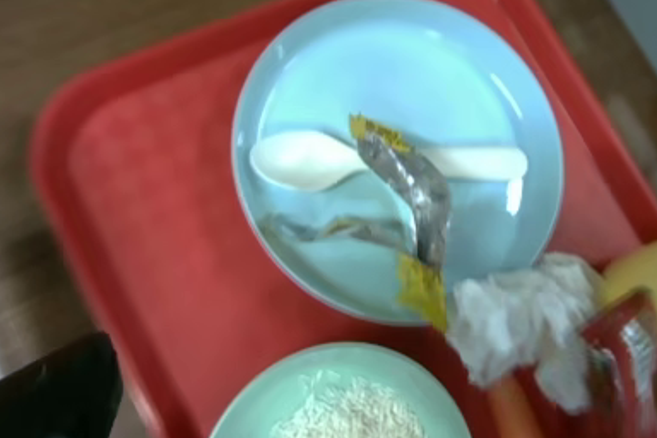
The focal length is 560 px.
The white spoon at [308, 159]: how far in front of the fingers, along the direction the hand points, in centimetres? Round it. Write numbers in words. nineteen centimetres
How far apart are the fingertips and the food wrapper at [418, 199], in centimetres? Round it. Write numbers in words. eighteen centimetres
In this image, how far are the gripper's fingertips from the yellow scrap at [378, 132], in centimetres? Round it. Write numbers in words. twenty-one centimetres
In the left-right direction, how far is the white spoon at [308, 159] from the fingers, in centimetres? Round it. Write numbers in words. left: four centimetres
